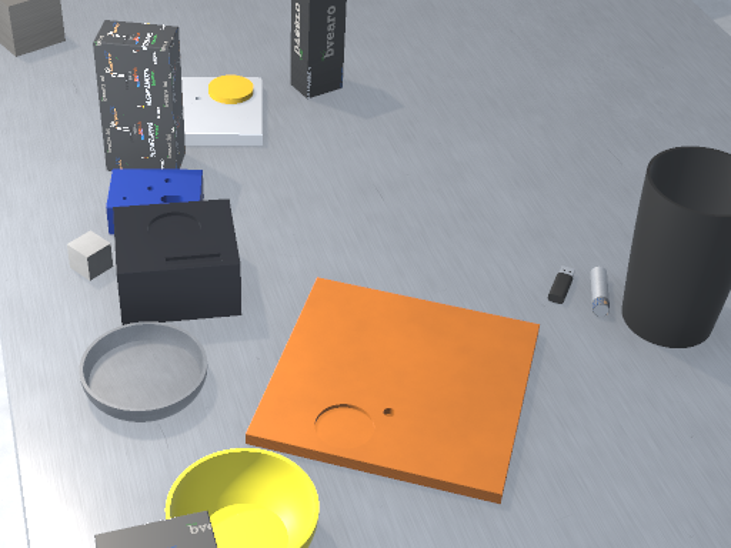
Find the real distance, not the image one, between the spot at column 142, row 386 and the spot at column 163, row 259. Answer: 105 millimeters
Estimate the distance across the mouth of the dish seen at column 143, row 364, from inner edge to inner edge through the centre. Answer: 91 millimeters
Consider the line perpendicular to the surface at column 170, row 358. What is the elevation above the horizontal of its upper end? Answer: 90 deg
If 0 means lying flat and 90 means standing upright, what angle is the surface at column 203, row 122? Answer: 0 deg
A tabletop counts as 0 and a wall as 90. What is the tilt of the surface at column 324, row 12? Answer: 90 deg
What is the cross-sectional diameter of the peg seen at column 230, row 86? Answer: 46 millimeters
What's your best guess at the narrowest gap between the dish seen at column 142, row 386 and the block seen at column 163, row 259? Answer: 18 millimeters
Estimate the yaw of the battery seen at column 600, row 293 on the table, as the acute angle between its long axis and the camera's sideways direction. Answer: 84 deg
